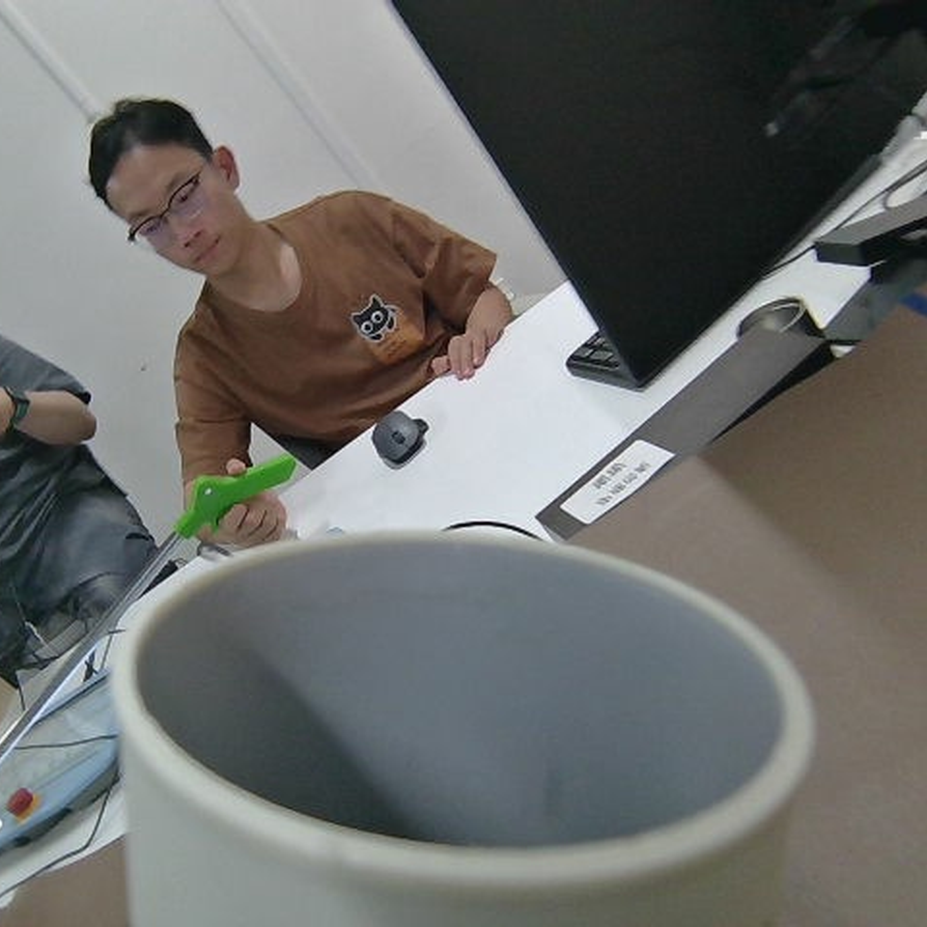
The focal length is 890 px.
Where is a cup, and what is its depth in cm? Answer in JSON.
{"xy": [416, 729], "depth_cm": 15.1}
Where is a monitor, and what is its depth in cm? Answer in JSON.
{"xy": [674, 140], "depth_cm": 77.7}
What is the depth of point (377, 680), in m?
0.148
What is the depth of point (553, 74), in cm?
72.7
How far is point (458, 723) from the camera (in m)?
0.151
